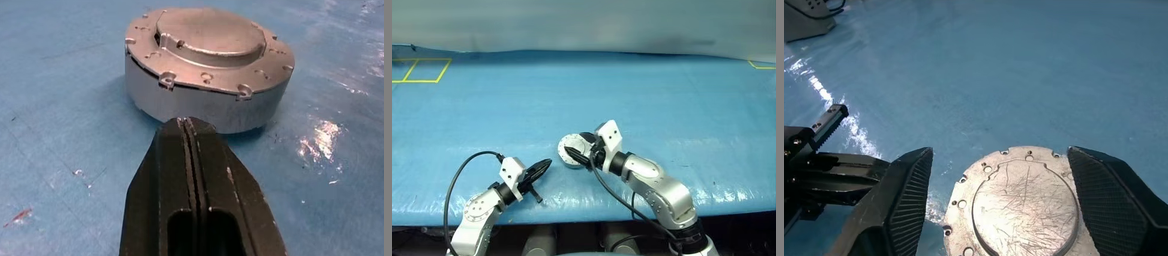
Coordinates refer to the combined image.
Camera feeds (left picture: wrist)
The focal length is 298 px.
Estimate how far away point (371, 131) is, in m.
0.171
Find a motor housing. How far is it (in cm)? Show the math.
Location: (208, 101)
Endpoints: (125, 53), (287, 84)
Size in pixels = √((287 − 125)² + (84 − 53)²) = 165 px
Actual size ≈ 8.5 cm
Distance from the camera = focal length × actual size / size in pixels = 298 × 8.5 / 165 = 15.4 cm
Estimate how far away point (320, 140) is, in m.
0.162
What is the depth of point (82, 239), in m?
0.111
